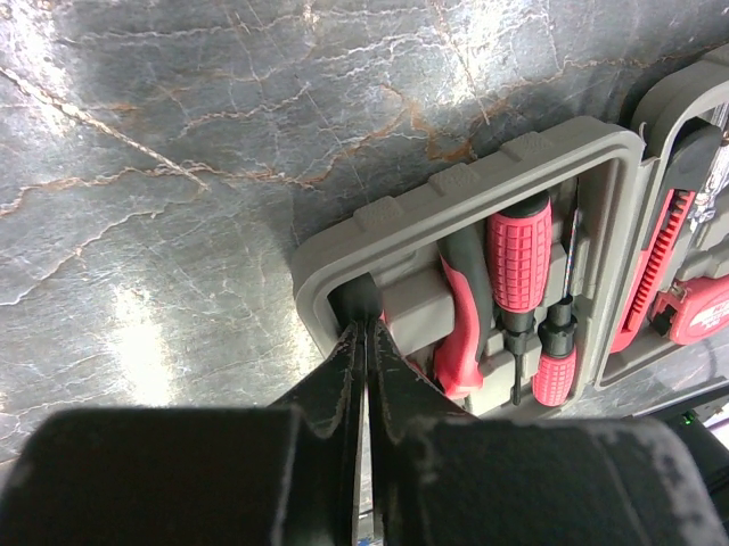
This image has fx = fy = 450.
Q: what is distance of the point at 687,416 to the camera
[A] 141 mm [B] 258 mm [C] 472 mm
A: C
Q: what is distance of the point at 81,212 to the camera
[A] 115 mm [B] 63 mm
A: A
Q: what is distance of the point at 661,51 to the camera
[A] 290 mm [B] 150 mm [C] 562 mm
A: B
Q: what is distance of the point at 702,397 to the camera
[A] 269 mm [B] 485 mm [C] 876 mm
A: B
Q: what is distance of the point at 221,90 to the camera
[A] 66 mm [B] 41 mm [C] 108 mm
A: C
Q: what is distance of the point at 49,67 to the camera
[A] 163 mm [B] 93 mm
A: B
